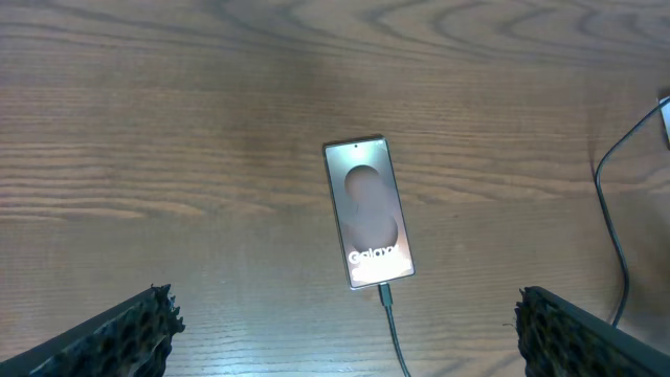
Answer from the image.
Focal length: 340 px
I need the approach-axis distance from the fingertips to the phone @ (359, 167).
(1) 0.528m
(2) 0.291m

(2)

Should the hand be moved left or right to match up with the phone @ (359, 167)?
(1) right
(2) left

(1)

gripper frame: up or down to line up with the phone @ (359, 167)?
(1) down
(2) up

(1)

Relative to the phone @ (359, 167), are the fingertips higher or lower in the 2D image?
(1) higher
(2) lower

(2)

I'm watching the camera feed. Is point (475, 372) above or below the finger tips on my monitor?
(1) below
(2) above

(1)

